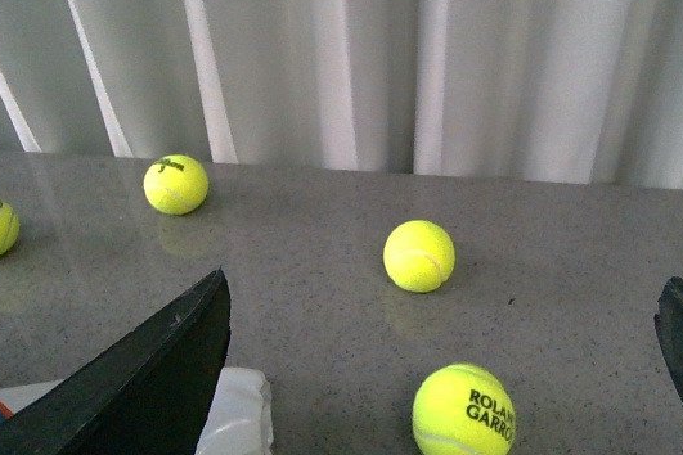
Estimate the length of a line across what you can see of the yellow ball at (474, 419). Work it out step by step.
True size ~ 6.6 cm
Opposite edges: (413, 419), (515, 419)
Apparent size = 515 - 413 = 102 px
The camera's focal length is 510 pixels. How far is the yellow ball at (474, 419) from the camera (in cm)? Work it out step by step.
Depth = focal length * true size / apparent size = 510 * 6.6 / 102 = 33.0 cm
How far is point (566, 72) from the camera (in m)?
0.612
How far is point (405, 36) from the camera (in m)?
0.631
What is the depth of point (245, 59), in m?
0.643
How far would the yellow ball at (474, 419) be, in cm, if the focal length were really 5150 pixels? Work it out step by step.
Depth = focal length * true size / apparent size = 5150 * 6.6 / 102 = 333.2 cm
